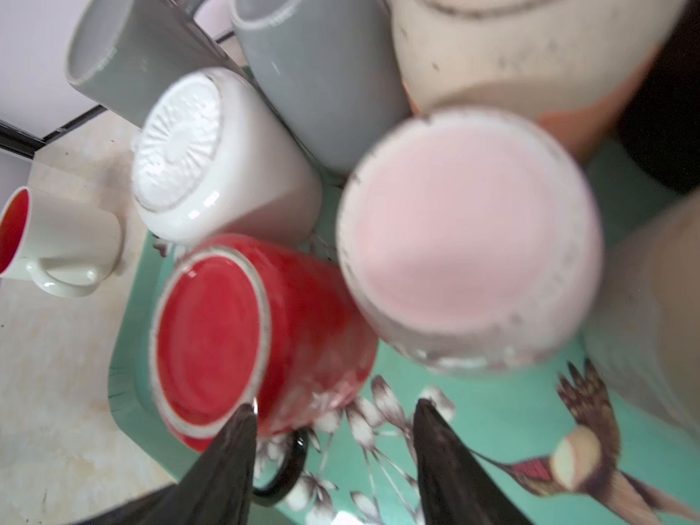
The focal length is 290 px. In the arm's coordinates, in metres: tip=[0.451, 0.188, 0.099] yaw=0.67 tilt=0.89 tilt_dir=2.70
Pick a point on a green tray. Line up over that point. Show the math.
Green tray: at (512, 420)
Spot straight below the gripper: (404, 393)
Error right in the picture: about 0.051 m
Error up in the picture: about -0.008 m
Picture right, in the arm's axes = (cos(yaw), sin(yaw)) = (cos(0.67), sin(0.67)) = (0.784, 0.621)
Picture up, in the arm's axes = (-sin(yaw), cos(yaw)) = (-0.621, 0.784)
Move = error right * picture right + error up * picture up = 0.051 * (0.784, 0.621) + (-0.008) * (-0.621, 0.784) = (0.045, 0.025) m
New position = tip + move = (0.451, 0.188) + (0.045, 0.025) = (0.496, 0.213) m
Length of the move = sqrt(0.045^2 + 0.025^2) = 0.051 m
Lined up before moving (within 0.02 m)? 0.051 >= 0.02, so no
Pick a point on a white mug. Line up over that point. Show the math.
White mug: at (57, 237)
Spot straight below the gripper: (404, 393)
Error right in the picture: about -0.311 m
Error up in the picture: about 0.114 m
Picture right, in the arm's axes = (cos(yaw), sin(yaw)) = (cos(0.67), sin(0.67)) = (0.784, 0.621)
Picture up, in the arm's axes = (-sin(yaw), cos(yaw)) = (-0.621, 0.784)
Move = error right * picture right + error up * picture up = -0.311 * (0.784, 0.621) + 0.114 * (-0.621, 0.784) = (-0.315, -0.104) m
New position = tip + move = (0.451, 0.188) + (-0.315, -0.104) = (0.136, 0.084) m
Length of the move = sqrt((-0.315)^2 + (-0.104)^2) = 0.332 m
Lined up before moving (within 0.02 m)? 0.332 >= 0.02, so no
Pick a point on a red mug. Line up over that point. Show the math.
Red mug: at (261, 334)
Spot straight below the gripper: (404, 393)
Error right in the picture: about -0.028 m
Error up in the picture: about 0.025 m
Picture right, in the arm's axes = (cos(yaw), sin(yaw)) = (cos(0.67), sin(0.67)) = (0.784, 0.621)
Picture up, in the arm's axes = (-sin(yaw), cos(yaw)) = (-0.621, 0.784)
Move = error right * picture right + error up * picture up = -0.028 * (0.784, 0.621) + 0.025 * (-0.621, 0.784) = (-0.037, 0.002) m
New position = tip + move = (0.451, 0.188) + (-0.037, 0.002) = (0.414, 0.190) m
Length of the move = sqrt((-0.037)^2 + 0.002^2) = 0.037 m
Lined up before moving (within 0.02 m)? 0.037 >= 0.02, so no
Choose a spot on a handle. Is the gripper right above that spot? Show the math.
Handle: at (60, 288)
Spot straight below the gripper: (404, 393)
Error right in the picture: about -0.309 m
Error up in the picture: about 0.069 m
Picture right, in the arm's axes = (cos(yaw), sin(yaw)) = (cos(0.67), sin(0.67)) = (0.784, 0.621)
Picture up, in the arm's axes = (-sin(yaw), cos(yaw)) = (-0.621, 0.784)
Move = error right * picture right + error up * picture up = -0.309 * (0.784, 0.621) + 0.069 * (-0.621, 0.784) = (-0.285, -0.138) m
New position = tip + move = (0.451, 0.188) + (-0.285, -0.138) = (0.166, 0.050) m
Length of the move = sqrt((-0.285)^2 + (-0.138)^2) = 0.317 m
Lined up (within 0.02 m)? 0.317 >= 0.02, so no
